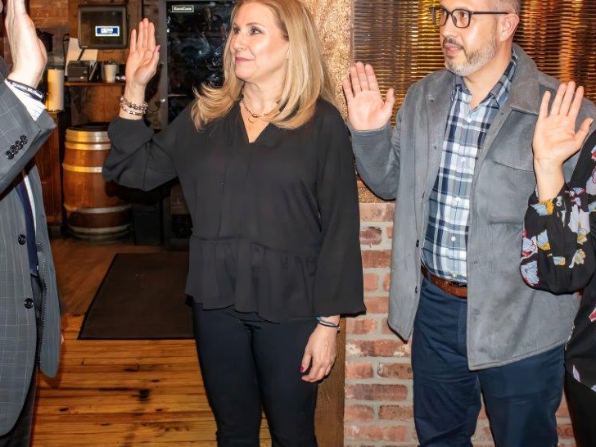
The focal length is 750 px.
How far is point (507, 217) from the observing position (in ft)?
6.68

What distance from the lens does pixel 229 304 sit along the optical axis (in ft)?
6.88

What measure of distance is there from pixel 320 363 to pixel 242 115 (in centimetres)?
74

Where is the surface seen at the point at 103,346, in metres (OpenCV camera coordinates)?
(-1.10, 0.69, 4.36)

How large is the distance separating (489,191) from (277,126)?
2.01 feet

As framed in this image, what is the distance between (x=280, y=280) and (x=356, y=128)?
49 centimetres

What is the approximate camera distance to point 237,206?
6.79ft

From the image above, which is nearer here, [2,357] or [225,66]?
[2,357]

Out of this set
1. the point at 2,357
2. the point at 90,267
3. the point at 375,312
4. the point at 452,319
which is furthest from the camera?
the point at 90,267

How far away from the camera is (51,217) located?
672cm

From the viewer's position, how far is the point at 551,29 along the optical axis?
2407 millimetres

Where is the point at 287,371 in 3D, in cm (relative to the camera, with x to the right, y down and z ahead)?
(-3, 41, 214)

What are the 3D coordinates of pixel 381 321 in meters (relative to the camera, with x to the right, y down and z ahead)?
(0.29, 0.34, 2.61)

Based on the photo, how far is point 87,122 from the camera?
6844 millimetres

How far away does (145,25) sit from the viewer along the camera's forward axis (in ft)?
6.93

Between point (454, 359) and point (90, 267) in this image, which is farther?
point (90, 267)

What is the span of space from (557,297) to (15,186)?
4.84ft

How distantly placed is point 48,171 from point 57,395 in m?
3.21

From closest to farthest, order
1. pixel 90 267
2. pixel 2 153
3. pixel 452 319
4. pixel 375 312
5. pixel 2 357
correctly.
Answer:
pixel 2 153, pixel 2 357, pixel 452 319, pixel 375 312, pixel 90 267

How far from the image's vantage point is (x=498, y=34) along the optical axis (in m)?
2.05

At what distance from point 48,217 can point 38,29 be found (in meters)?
1.74

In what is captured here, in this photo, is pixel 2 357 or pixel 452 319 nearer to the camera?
pixel 2 357

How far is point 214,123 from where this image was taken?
2.17 meters
